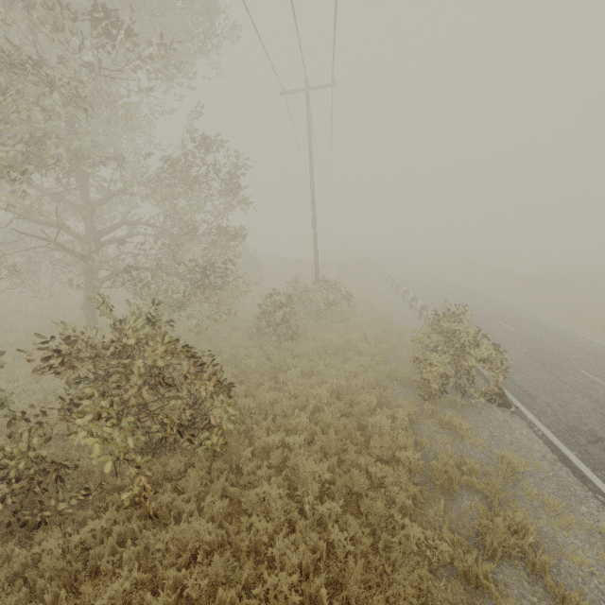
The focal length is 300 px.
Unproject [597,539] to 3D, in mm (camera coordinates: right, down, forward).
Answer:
(5241, 4202, 5367)

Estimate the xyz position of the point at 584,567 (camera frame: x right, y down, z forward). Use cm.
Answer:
(456, 429, 489)

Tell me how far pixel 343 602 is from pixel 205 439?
3911mm

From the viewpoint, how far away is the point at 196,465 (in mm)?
6395

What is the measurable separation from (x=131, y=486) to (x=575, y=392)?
12668mm

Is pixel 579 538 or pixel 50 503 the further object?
pixel 579 538

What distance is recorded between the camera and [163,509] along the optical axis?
5559 mm

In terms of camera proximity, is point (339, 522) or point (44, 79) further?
point (44, 79)

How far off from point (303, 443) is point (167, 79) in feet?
43.1

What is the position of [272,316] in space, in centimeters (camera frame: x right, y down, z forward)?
(-123, 57, 1252)

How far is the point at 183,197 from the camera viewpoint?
11422 millimetres

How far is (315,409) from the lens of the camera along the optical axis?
8.82 meters

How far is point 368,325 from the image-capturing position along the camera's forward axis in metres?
15.7

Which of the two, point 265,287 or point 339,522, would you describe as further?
point 265,287

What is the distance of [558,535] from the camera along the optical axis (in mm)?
5402

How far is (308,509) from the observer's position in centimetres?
561

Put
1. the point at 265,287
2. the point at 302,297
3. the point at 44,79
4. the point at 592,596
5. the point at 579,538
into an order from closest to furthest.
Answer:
the point at 592,596, the point at 579,538, the point at 44,79, the point at 302,297, the point at 265,287

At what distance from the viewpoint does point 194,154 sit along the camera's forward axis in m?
9.84

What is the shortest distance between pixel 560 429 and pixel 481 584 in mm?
5395

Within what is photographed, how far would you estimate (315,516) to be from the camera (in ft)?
18.1

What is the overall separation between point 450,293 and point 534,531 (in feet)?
65.9

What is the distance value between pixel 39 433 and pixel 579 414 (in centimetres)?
1290

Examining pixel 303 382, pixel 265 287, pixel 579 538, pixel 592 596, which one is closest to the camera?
pixel 592 596
